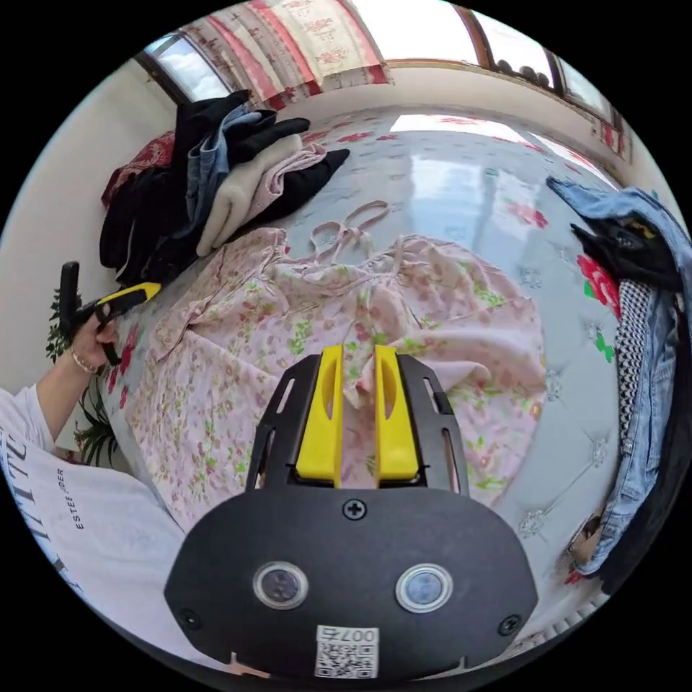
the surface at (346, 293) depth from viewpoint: 30.8 centimetres.
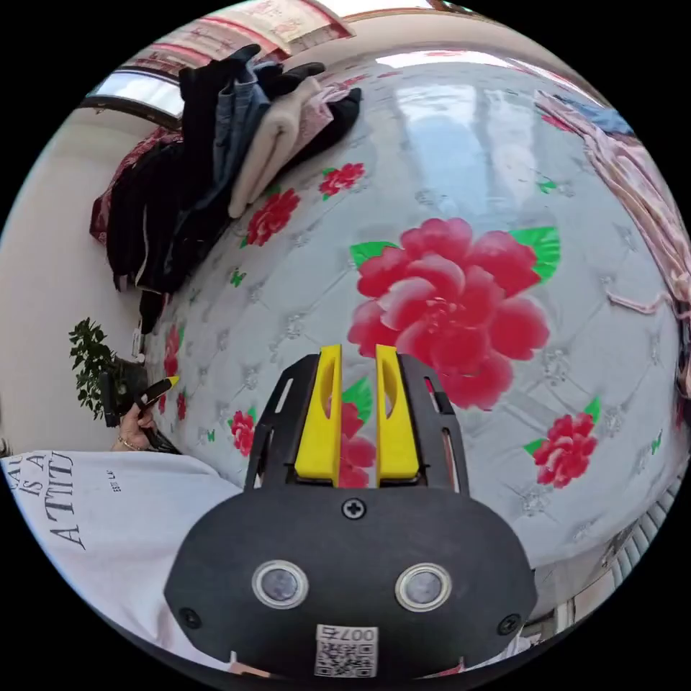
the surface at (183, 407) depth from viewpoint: 58.1 centimetres.
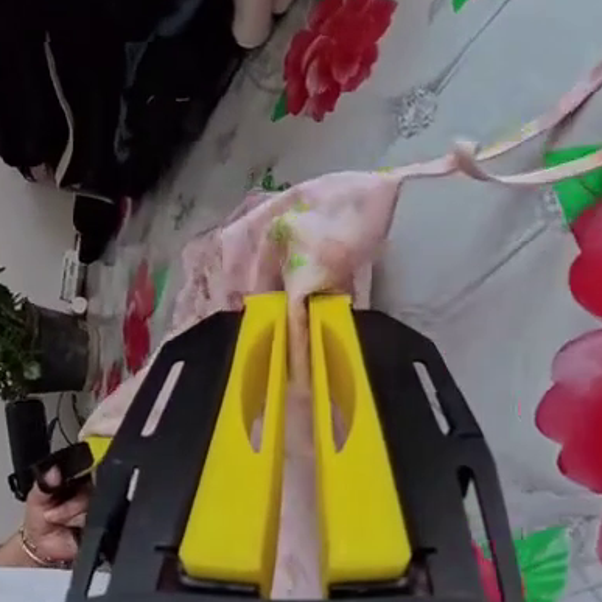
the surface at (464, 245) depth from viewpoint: 28.0 centimetres.
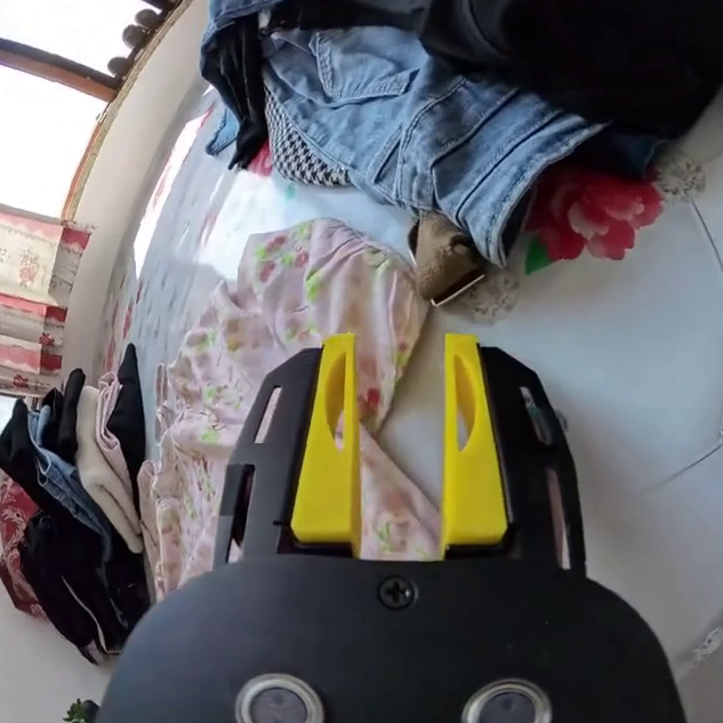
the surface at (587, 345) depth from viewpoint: 15.5 centimetres.
